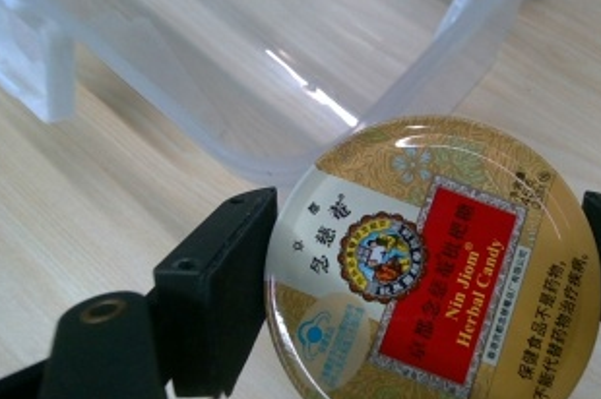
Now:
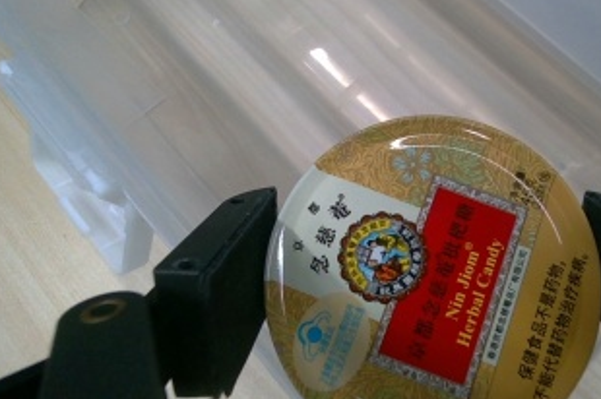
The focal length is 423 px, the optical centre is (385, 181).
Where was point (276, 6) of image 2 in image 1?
out of view
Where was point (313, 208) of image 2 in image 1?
moved
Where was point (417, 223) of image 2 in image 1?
moved
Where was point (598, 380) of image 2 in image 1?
hidden
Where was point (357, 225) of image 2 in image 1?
moved
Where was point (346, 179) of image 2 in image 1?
moved
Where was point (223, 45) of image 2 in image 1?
out of view
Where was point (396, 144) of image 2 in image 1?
moved
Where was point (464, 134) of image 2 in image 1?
moved
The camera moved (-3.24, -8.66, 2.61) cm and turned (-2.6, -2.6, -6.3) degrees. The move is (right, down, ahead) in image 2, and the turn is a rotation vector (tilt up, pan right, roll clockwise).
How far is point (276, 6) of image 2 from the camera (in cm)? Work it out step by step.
Same point in image 1: out of view, so can't triangulate
Depth ≈ 26.6 cm
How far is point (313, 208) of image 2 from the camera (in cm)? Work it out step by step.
Same point in image 1: it moved, so can't triangulate
Depth ≈ 7.5 cm
